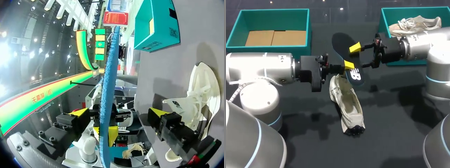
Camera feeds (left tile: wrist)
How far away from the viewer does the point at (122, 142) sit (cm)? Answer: About 379.2 cm
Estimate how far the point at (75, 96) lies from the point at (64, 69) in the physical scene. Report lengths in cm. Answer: About 283.1 cm
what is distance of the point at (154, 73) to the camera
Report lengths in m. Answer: About 0.520 m
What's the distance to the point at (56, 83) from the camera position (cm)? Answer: About 532.7 cm
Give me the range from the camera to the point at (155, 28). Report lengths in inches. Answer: About 9.2 in
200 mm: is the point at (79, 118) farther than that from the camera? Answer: No
